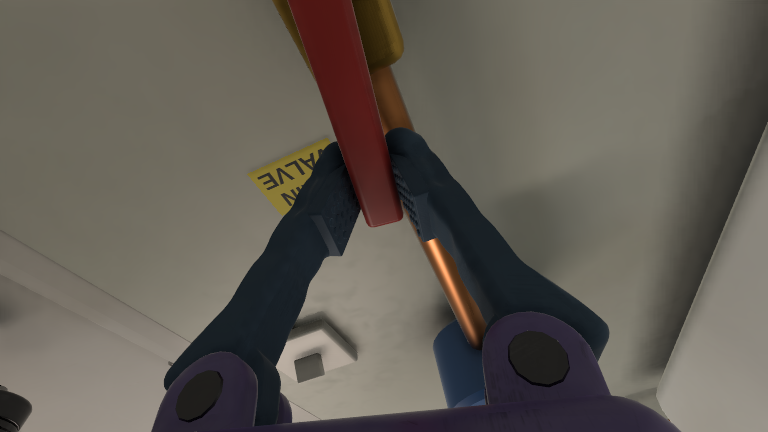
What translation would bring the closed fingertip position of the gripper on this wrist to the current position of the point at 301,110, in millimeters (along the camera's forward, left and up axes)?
(55, 46, 41)

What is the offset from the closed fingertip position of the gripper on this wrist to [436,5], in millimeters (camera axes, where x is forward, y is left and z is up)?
(30, -31, 87)

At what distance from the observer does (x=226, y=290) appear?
27.9 cm

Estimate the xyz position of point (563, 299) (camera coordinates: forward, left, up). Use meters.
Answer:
(0.062, -0.035, -0.016)

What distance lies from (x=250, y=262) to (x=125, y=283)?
0.338 feet

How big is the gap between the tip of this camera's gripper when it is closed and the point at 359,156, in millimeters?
26

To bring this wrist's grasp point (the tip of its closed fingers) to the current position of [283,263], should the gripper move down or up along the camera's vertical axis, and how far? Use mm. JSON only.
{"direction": "down", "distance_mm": 35}

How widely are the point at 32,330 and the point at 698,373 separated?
69.8cm

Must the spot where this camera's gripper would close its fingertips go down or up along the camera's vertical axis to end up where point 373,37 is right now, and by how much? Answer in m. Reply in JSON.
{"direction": "up", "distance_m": 0.039}

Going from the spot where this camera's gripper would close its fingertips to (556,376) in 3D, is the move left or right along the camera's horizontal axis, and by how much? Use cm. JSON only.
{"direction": "right", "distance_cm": 3.1}

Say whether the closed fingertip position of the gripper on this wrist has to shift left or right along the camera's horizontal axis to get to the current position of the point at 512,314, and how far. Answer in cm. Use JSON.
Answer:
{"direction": "right", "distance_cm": 2.8}

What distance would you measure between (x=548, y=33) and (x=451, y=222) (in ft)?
0.518

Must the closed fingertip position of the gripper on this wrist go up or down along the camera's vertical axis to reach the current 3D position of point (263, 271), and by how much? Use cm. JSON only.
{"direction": "down", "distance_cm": 3.7}

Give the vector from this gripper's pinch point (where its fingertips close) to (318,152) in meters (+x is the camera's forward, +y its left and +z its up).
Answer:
(0.072, 0.039, 0.020)

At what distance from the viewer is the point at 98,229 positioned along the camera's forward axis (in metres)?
0.224

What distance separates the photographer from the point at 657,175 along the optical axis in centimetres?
25.5

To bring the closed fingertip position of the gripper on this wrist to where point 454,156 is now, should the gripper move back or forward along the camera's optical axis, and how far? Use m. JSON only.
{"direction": "forward", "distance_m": 0.087}

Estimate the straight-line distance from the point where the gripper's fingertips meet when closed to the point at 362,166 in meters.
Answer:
0.024

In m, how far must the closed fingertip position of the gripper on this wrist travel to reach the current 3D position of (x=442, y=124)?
0.091

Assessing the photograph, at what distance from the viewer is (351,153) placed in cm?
10.7
